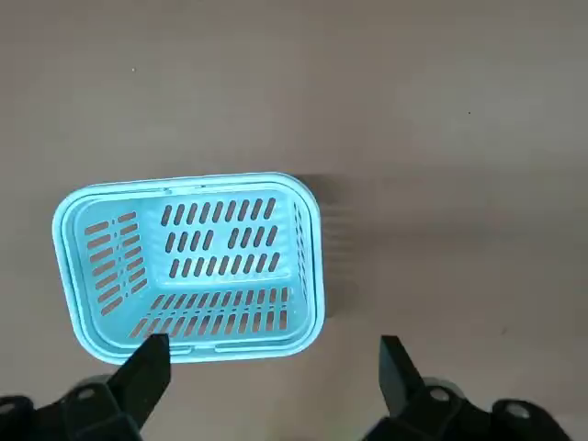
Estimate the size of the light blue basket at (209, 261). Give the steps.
Real size ≈ 32.2 cm
Edges: (61, 277), (321, 262)
Size in the image = sqrt((321 - 61)^2 + (277 - 262)^2) = 260 px
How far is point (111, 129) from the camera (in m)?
0.57
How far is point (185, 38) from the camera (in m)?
0.55
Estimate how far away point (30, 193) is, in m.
0.60
